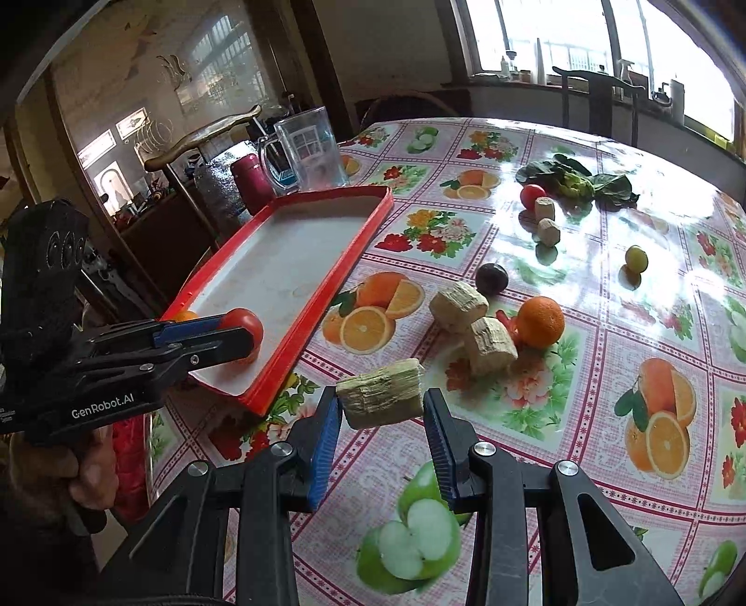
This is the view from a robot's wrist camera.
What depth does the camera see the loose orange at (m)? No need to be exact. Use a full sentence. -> The loose orange appears at a camera distance of 0.16 meters.
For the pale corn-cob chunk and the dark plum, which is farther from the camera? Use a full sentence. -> Out of the pale corn-cob chunk and the dark plum, the one further from the camera is the dark plum.
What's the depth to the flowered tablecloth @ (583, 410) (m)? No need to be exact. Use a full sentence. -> The distance between the lens and the flowered tablecloth is 0.14 meters.
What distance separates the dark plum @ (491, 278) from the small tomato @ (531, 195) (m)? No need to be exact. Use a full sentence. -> The vector from the dark plum to the small tomato has a length of 0.15 meters.
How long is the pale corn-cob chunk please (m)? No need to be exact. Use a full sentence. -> From one end to the other, the pale corn-cob chunk is roughly 0.03 meters.
